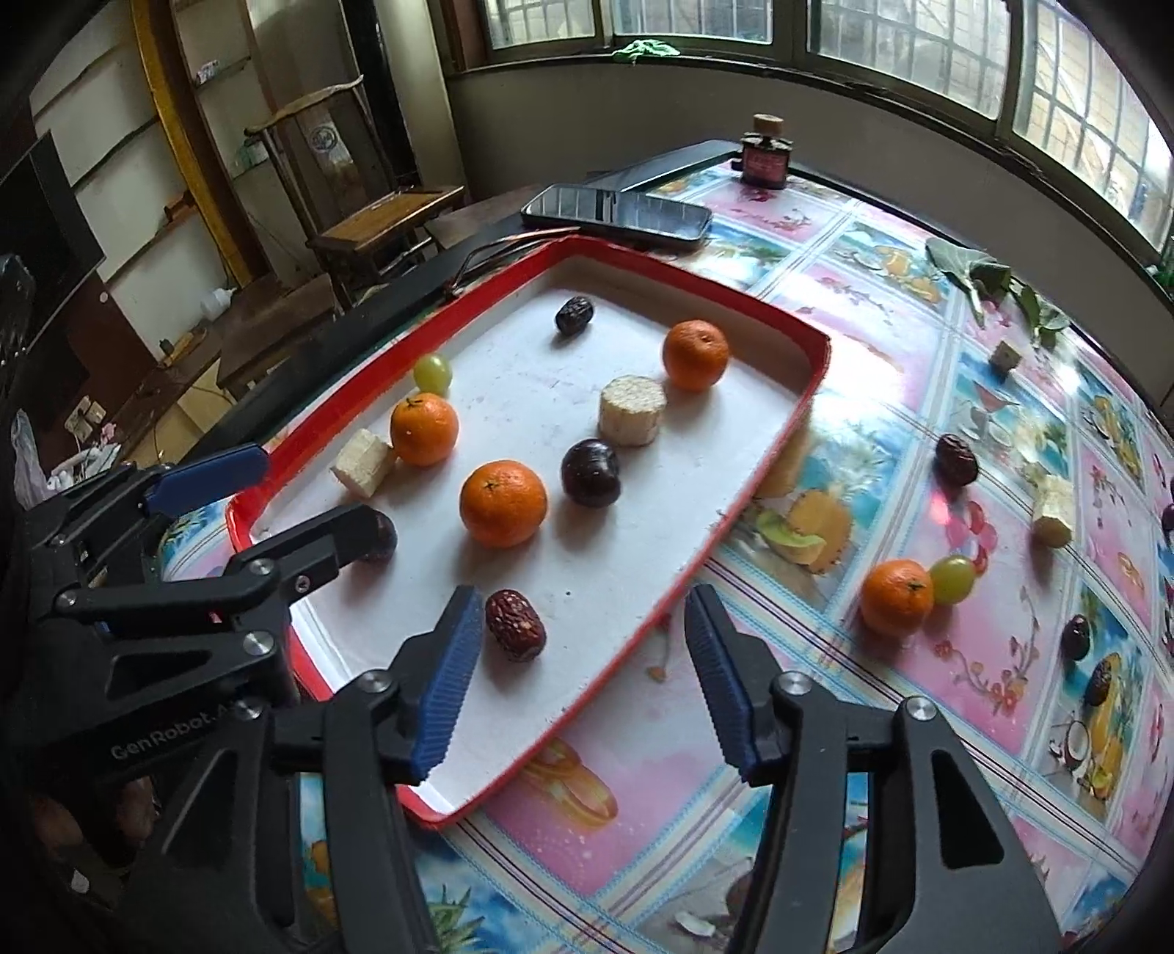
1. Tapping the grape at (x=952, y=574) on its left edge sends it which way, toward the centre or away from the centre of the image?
away from the centre
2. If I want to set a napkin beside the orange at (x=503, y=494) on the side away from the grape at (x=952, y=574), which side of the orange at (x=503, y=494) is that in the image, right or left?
left
